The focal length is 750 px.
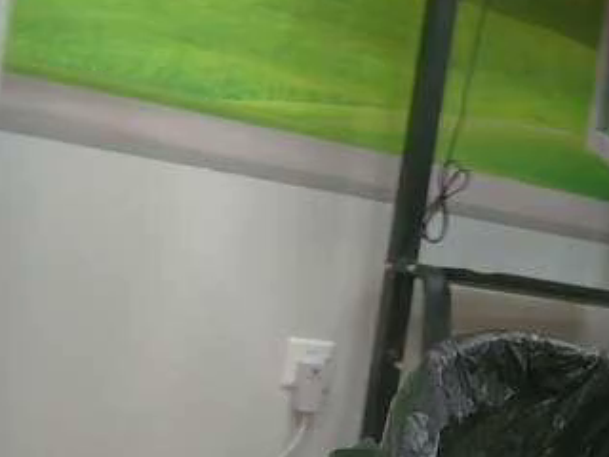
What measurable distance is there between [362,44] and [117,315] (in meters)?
0.616

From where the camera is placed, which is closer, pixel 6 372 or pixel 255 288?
pixel 6 372

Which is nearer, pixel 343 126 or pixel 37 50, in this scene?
pixel 37 50

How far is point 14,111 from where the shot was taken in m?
1.146

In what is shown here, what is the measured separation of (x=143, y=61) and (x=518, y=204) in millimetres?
726

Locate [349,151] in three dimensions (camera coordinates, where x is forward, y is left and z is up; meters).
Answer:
(1.315, -0.079, 0.131)

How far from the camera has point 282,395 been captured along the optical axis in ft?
4.168

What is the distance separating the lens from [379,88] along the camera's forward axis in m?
1.333

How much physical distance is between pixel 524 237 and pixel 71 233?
0.822 m

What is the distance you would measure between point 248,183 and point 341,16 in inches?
13.09

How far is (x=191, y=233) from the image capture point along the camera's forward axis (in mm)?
1227

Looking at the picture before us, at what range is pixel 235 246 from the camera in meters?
1.249

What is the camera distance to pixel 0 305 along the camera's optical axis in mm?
1137

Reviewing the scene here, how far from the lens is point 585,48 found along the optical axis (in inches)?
58.10

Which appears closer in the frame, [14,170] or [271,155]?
[14,170]

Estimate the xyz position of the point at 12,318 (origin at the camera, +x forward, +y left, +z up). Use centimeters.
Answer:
(114.1, 43.5, -13.7)

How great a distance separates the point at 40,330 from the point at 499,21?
0.971 meters

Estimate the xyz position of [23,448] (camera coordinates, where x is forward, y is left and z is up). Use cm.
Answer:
(114.3, 42.6, -33.6)

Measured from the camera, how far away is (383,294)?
1210 millimetres

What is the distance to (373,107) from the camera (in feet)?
4.363

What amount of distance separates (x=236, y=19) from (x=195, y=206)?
0.310 metres
